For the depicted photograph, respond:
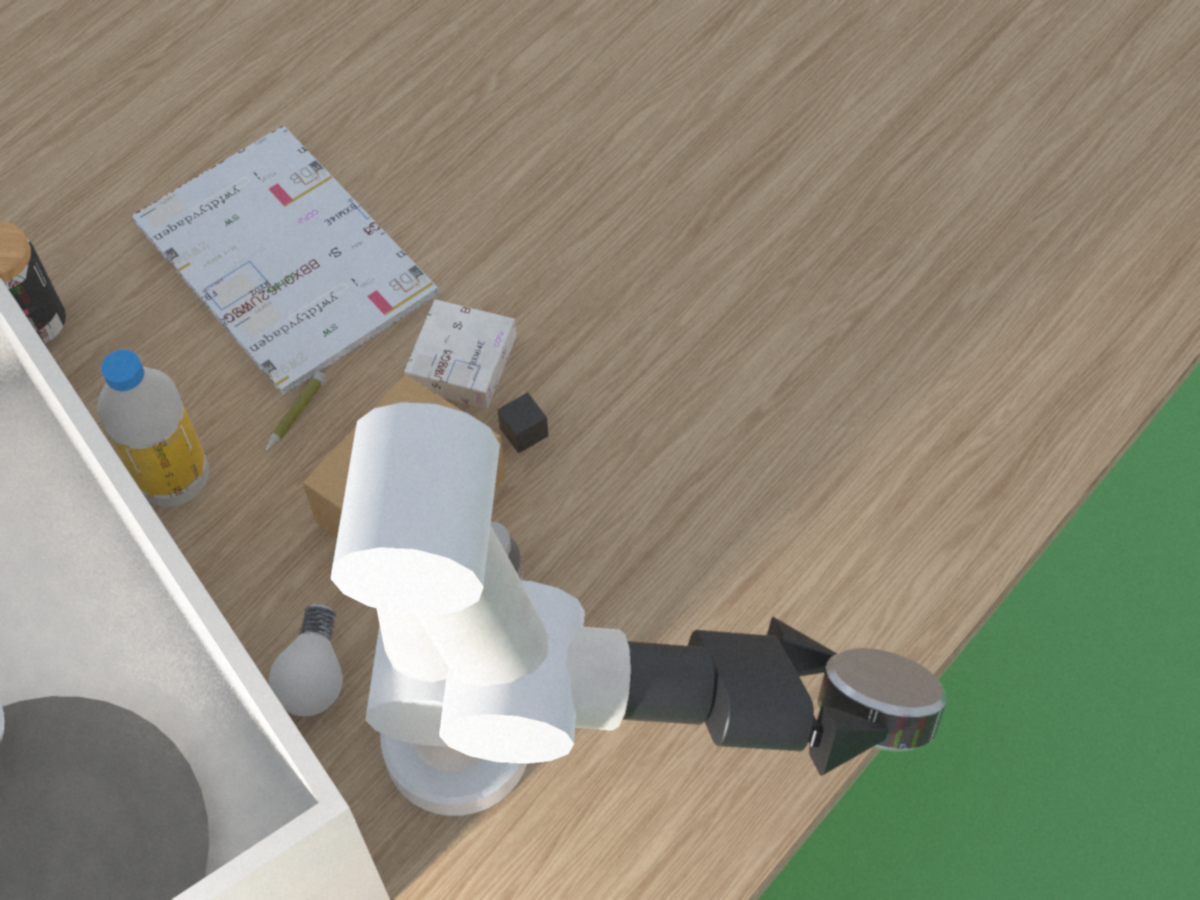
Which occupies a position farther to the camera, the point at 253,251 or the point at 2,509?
the point at 253,251

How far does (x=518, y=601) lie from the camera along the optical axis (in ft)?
3.39

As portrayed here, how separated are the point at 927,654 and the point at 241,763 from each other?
54.5 centimetres

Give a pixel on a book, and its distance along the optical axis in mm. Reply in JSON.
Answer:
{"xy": [284, 258], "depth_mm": 1542}

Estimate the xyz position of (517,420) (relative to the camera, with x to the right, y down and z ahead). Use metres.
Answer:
(-0.070, -0.025, 1.427)

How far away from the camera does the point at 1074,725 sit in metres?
2.27

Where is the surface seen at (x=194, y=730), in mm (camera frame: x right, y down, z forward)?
(-317, 219, 1322)

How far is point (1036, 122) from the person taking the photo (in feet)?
5.33

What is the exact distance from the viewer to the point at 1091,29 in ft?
5.52

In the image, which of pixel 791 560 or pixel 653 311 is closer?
pixel 791 560

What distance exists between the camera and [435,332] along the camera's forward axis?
147.7cm

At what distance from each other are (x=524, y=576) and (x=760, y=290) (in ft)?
1.16

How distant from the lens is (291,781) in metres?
1.28

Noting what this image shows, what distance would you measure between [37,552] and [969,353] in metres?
0.81

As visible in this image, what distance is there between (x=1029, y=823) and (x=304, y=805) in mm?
1222

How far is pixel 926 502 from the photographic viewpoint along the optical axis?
4.652 ft

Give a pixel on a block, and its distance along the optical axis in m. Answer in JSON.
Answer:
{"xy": [523, 422], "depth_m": 1.426}

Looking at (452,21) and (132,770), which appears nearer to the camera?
(132,770)

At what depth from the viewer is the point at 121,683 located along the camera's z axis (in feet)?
4.41
